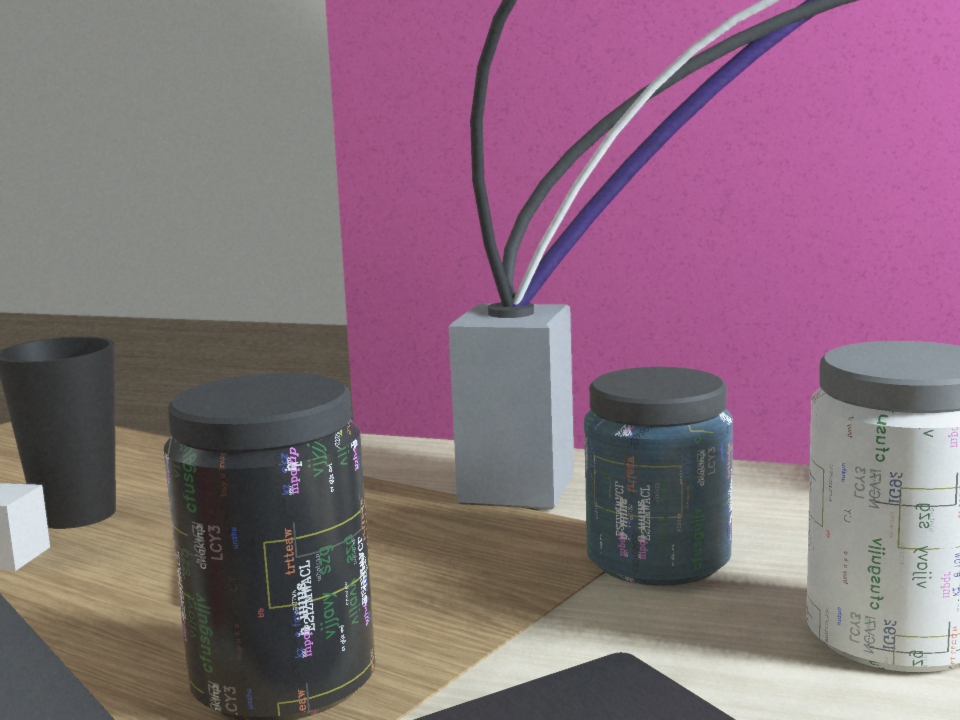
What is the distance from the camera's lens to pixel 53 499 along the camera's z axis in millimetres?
779

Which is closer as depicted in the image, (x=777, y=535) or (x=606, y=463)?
(x=606, y=463)

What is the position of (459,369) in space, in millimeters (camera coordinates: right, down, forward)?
(-13, 6, 775)

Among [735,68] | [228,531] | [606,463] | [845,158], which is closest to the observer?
[228,531]

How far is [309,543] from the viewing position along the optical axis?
522 millimetres

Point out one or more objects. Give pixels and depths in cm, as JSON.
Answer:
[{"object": "cup", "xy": [65, 424], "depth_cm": 76.4}]

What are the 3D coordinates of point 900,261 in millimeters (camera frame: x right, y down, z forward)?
(363, -85, 1062)

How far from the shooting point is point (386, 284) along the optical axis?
1235mm

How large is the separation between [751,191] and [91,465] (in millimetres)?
617

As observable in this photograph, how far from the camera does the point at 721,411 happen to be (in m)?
0.655

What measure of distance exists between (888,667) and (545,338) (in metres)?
0.287

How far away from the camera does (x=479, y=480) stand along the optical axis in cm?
79.0

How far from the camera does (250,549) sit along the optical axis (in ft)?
1.692

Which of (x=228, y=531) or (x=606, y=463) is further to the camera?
(x=606, y=463)

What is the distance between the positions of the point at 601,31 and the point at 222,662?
0.745 metres

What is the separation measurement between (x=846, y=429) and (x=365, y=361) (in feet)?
2.523

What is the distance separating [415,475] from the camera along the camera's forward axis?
0.863 metres

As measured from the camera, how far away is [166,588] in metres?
0.687
